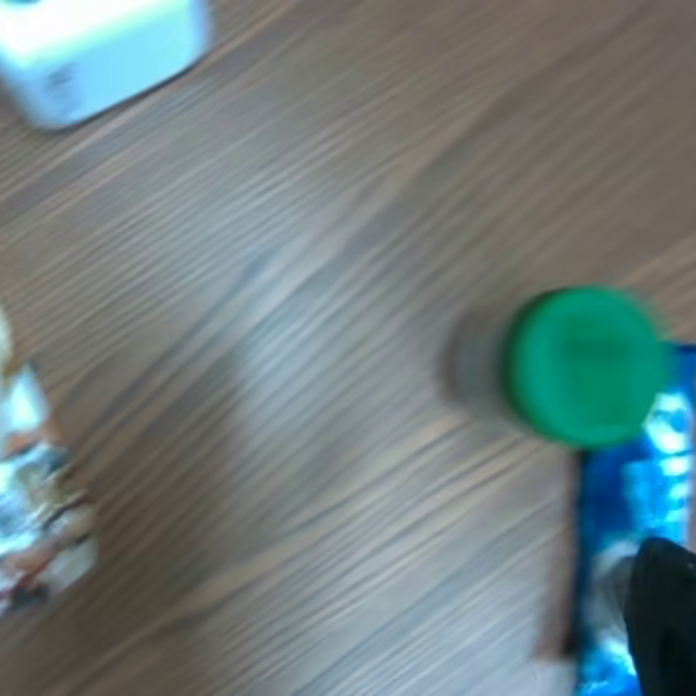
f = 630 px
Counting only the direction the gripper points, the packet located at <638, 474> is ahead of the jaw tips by 0.174 m.
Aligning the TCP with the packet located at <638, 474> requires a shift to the right.
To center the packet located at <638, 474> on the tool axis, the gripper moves 0.171 m right and 0.115 m down.
